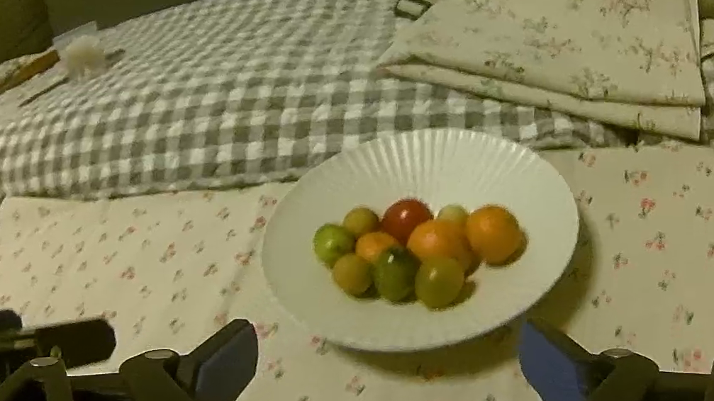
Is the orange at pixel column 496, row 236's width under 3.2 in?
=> yes
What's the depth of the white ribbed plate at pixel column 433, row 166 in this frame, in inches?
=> 16.5
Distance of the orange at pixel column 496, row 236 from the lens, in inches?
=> 12.8
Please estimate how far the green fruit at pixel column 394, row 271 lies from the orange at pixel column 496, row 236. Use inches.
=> 2.6
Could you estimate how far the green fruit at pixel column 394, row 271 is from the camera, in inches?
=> 12.6
